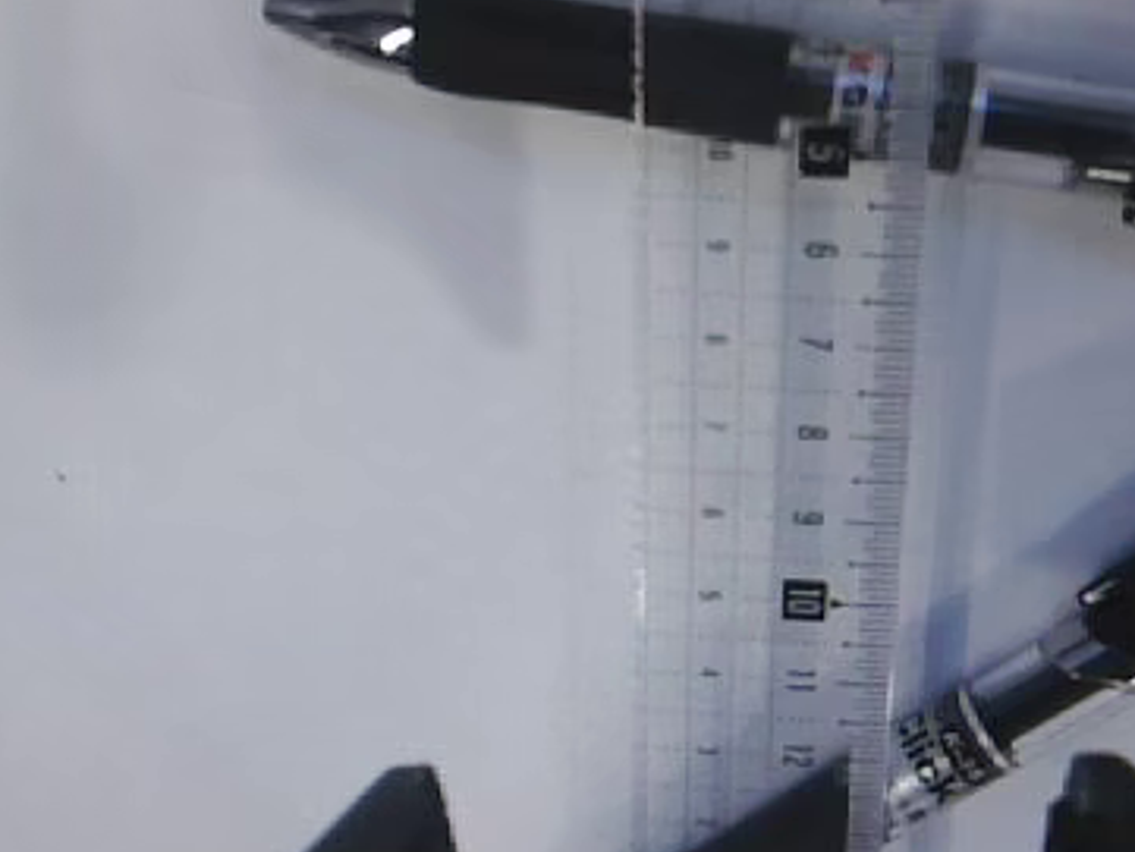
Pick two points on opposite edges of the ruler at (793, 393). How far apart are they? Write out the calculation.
True size ≈ 3.0 cm
Edges: (646, 389), (910, 397)
Apparent size = √((910 - 646)² + (397 - 389)²) = 264 px
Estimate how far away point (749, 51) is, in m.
0.158
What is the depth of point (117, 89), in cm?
17.0
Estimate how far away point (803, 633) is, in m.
0.186
